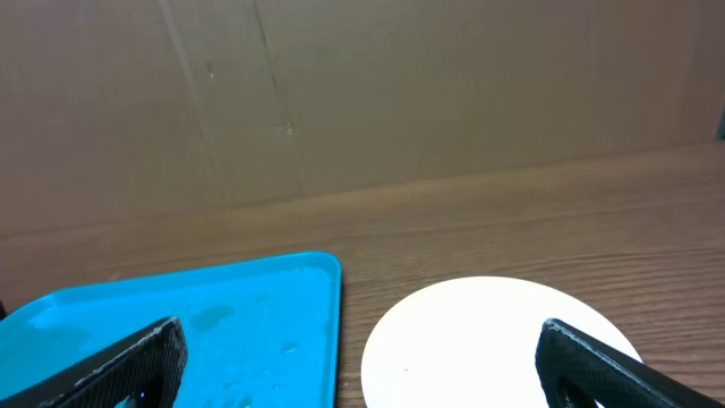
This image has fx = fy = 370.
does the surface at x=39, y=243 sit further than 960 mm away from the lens No
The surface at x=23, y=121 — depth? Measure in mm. ~632 mm
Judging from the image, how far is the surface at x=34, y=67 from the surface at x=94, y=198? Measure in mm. ~235 mm
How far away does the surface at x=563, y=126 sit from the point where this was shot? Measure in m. ~0.566 m
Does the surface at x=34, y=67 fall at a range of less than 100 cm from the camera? Yes
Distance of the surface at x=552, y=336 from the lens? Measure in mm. ~88 mm
